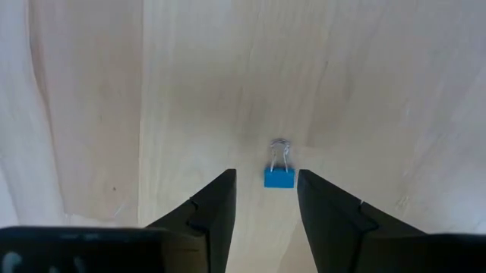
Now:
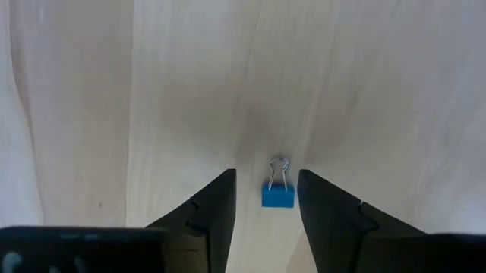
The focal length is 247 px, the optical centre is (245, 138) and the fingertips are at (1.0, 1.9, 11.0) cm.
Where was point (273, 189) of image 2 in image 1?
[274, 170]
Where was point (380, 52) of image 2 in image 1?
[373, 44]
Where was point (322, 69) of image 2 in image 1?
[319, 61]
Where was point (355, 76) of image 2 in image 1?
[351, 67]
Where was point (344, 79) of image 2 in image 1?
[340, 70]
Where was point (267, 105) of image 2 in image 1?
[268, 94]
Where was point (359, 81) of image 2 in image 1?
[354, 72]
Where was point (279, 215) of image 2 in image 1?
[281, 195]
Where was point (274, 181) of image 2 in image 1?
[276, 163]
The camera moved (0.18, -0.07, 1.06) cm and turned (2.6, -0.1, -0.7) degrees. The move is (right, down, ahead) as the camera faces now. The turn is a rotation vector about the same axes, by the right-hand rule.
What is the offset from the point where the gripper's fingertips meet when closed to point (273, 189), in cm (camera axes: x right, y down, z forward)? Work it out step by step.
Match in image 1: (274, 170)
Lens distortion: small
Without the rotation = (274, 170) rotated by (-2.6, 0.1, 0.7) degrees = (274, 182)
Parallax in y = 182 - 189 = -7 px, too small to triangulate
Depth by eye ≈ 12.4 cm
Right of the camera = (x - centre x) · depth / focal length = (273 - 245) · 12.4 / 247 = 1.4 cm
Down from the camera = (y - centre y) · depth / focal length = (189 - 138) · 12.4 / 247 = 2.6 cm
From the fingertips = (right, down, depth) - fingertips = (1.4, 2.6, 12.4) - (1.0, 1.9, 11.0) = (0.4, 0.7, 1.4) cm
Would closing now pinch that exact spot? maybe
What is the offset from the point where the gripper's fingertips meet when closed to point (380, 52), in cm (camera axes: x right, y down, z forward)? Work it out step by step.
Match in image 1: (373, 44)
Lens distortion: small
Without the rotation = (373, 44) rotated by (-2.6, 0.1, 0.7) degrees = (373, 58)
Parallax in x = 373 - 380 = -7 px, too small to triangulate
Depth by eye ≈ 9.8 cm
Right of the camera = (x - centre x) · depth / focal length = (380 - 245) · 9.8 / 247 = 5.4 cm
Down from the camera = (y - centre y) · depth / focal length = (52 - 138) · 9.8 / 247 = -3.4 cm
From the fingertips = (right, down, depth) - fingertips = (5.4, -3.4, 9.8) - (1.0, 1.9, 11.0) = (4.4, -5.3, -1.2) cm
Would closing now pinch that exact spot? no
